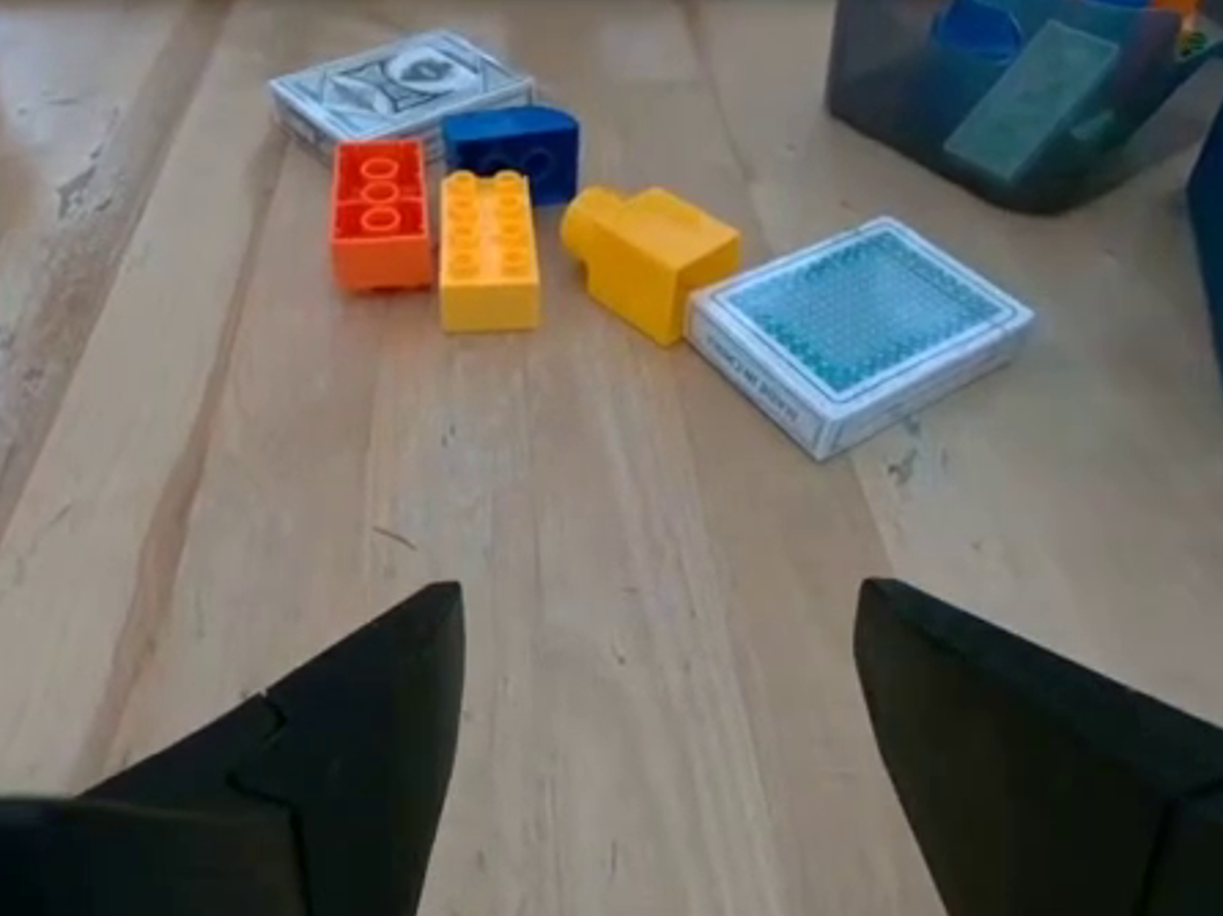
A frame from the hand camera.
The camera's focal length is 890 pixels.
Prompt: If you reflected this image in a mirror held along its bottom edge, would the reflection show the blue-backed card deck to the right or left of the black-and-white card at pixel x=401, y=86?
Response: right

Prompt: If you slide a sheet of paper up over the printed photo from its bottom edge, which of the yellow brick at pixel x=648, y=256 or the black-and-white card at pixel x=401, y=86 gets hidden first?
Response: the yellow brick

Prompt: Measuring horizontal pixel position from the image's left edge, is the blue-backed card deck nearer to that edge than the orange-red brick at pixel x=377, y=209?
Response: no

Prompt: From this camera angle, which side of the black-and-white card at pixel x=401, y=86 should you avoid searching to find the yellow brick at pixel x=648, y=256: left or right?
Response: left

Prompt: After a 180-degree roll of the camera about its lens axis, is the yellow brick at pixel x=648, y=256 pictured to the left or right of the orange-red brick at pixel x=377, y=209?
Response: left

